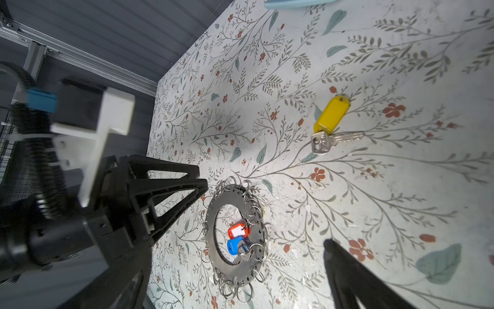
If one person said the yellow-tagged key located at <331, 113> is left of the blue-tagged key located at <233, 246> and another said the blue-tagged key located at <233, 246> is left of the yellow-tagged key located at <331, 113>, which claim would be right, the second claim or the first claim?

the second claim

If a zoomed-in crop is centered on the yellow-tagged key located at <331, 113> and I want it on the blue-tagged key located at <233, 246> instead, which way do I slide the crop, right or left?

left

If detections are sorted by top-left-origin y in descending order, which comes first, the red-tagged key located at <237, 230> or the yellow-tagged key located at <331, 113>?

the red-tagged key

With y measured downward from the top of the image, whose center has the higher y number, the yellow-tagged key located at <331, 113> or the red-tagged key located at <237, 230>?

the red-tagged key

